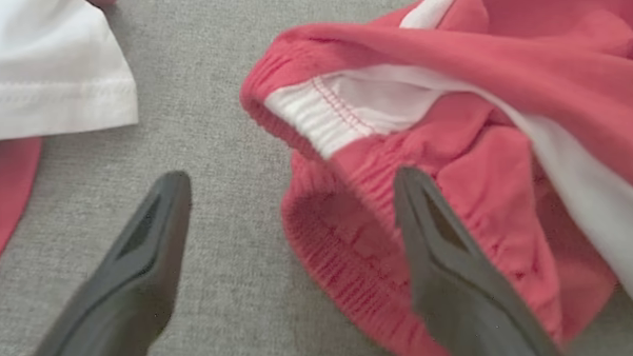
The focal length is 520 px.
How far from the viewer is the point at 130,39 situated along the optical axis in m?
0.22

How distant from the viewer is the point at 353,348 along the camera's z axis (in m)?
0.15

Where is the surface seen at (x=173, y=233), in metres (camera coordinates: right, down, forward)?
(-0.025, 0.009, 0.089)

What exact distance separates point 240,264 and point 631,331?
0.399 feet

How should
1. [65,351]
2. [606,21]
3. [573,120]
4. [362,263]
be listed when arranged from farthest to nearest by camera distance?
[606,21]
[362,263]
[573,120]
[65,351]

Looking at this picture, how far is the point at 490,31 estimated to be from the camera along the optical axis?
0.19 meters

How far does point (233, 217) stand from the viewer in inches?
6.62

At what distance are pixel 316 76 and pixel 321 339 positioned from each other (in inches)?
2.90

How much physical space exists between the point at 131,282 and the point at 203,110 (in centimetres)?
12.8

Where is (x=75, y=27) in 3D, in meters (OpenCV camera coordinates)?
(-0.083, -0.052, 0.170)

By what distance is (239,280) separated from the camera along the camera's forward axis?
0.15 meters

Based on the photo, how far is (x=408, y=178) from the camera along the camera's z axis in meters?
0.10

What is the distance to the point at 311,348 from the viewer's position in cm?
14.7

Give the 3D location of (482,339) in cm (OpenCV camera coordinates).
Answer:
(2.3, 2.2, 7.3)

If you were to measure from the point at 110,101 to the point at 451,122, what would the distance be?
0.373 feet

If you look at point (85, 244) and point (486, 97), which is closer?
point (486, 97)

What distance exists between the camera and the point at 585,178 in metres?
0.13

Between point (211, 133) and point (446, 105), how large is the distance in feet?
0.30

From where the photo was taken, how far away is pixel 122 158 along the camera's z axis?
0.578 ft

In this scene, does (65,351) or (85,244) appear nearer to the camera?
(65,351)

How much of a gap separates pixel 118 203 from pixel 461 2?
133 mm

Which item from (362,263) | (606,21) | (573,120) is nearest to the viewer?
(573,120)

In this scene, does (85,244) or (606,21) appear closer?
(85,244)
